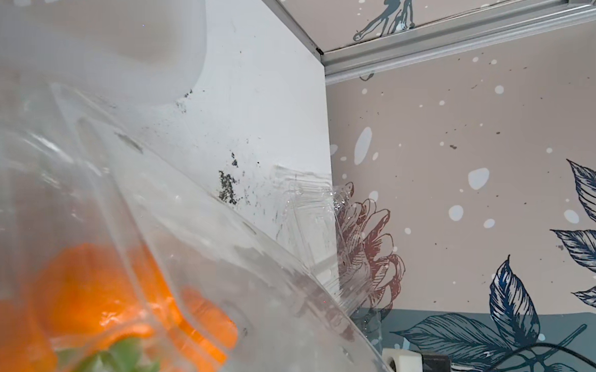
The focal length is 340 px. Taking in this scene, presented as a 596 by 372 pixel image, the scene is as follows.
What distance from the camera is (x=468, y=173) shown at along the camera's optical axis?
21.07 inches

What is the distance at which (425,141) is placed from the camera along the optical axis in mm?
575

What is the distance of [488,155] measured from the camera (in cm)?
52.3

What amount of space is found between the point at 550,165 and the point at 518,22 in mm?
209

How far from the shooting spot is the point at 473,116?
544 mm

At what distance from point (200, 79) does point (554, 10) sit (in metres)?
0.51

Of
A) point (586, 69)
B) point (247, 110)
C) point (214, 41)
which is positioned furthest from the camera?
point (586, 69)

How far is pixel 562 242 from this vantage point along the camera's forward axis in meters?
0.46

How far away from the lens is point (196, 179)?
28.8cm

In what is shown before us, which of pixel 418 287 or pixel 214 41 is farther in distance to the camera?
pixel 418 287

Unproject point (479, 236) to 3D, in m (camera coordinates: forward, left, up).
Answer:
(0.515, -0.289, -0.076)

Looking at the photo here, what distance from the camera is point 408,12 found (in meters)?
0.54

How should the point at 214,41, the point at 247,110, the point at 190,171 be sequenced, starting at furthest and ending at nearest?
the point at 247,110 → the point at 214,41 → the point at 190,171

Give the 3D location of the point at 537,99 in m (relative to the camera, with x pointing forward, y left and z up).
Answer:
(0.503, -0.364, 0.122)

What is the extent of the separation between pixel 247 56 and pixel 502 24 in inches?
16.05

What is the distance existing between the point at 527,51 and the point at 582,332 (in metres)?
0.40

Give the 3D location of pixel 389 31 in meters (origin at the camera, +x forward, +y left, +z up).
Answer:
(0.587, -0.156, 0.238)

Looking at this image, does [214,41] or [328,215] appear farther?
[328,215]

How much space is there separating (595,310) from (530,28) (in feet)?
1.32

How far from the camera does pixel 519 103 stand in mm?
514

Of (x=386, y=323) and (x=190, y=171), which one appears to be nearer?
(x=190, y=171)

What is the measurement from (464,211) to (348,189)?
206 mm

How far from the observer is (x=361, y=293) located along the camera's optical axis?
1.987ft
